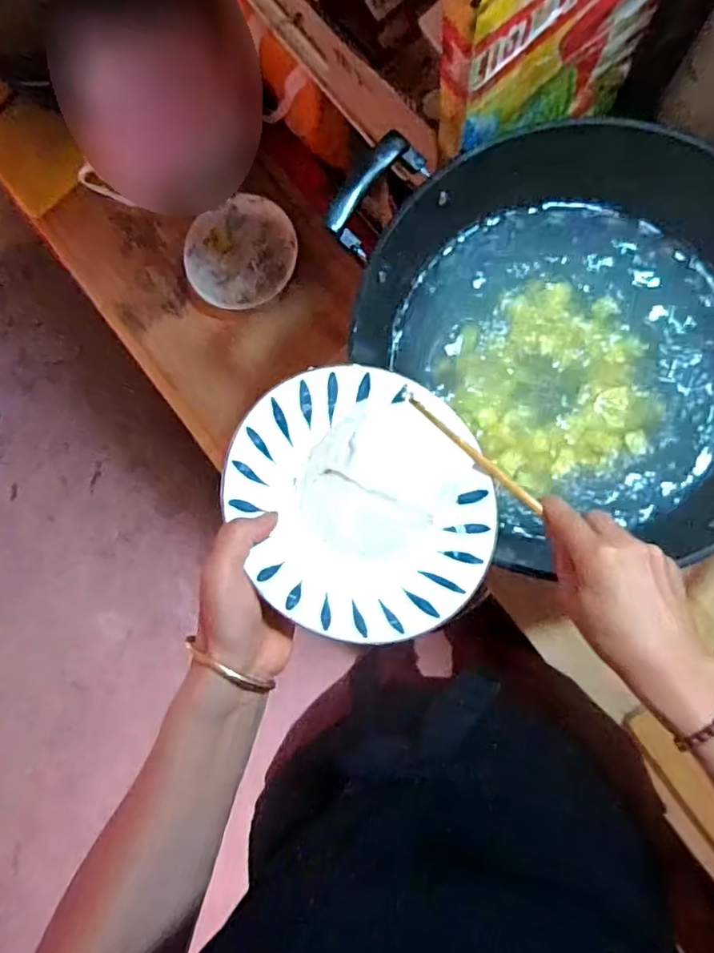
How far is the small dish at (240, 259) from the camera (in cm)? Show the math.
Opposite edges: (240, 193), (240, 311)
Physical size ~ 18.6 cm
Size in the image = 311 - 193 = 118 px
Focal length ~ 590 px
Distance from the camera = focal length * physical size / size in the image = 590 * 18.6 / 118 = 93.0 cm
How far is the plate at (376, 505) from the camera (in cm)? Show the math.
Opposite edges: (359, 364), (359, 645)
Physical size ~ 20.1 cm
Size in the image = 645 - 364 = 281 px
Distance from the camera = focal length * physical size / size in the image = 590 * 20.1 / 281 = 42.2 cm
